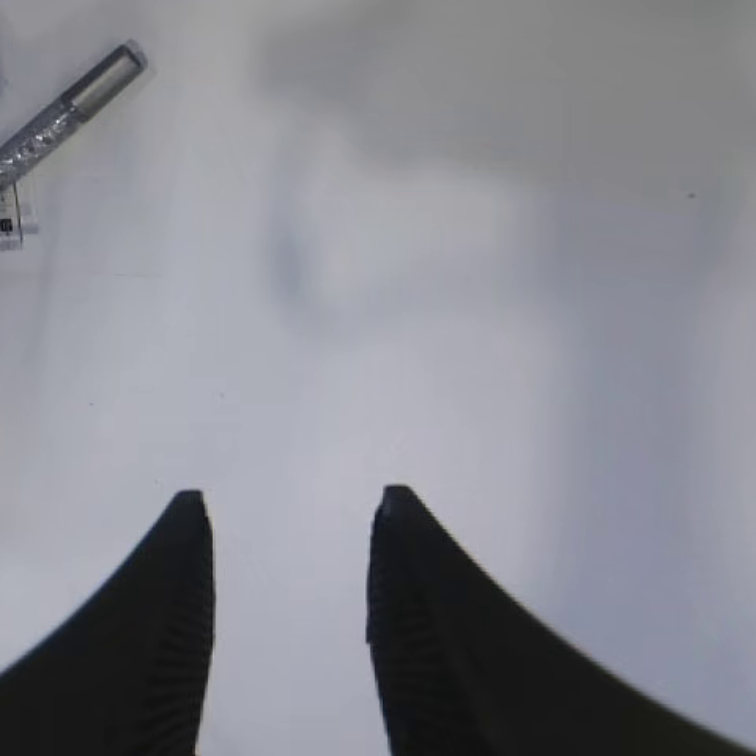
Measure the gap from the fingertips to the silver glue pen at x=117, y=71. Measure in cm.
approx 23.9 cm
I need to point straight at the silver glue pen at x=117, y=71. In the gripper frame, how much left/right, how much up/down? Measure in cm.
6.2 cm to the left; 4.6 cm up
